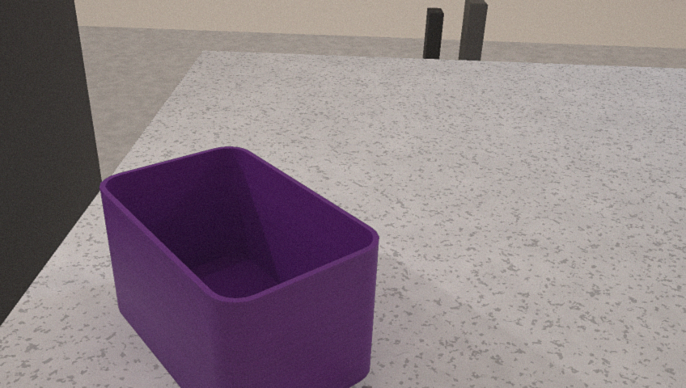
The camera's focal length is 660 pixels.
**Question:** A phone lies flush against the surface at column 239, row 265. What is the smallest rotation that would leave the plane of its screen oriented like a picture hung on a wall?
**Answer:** 90 degrees

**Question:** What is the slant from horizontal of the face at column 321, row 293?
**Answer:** 90 degrees

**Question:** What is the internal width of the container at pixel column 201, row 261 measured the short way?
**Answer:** 5.8 inches

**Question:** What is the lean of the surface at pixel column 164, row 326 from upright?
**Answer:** 0 degrees

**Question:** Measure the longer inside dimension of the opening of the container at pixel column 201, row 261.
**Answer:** 9.2 inches

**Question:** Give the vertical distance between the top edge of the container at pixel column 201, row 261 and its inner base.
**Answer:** 5.2 inches

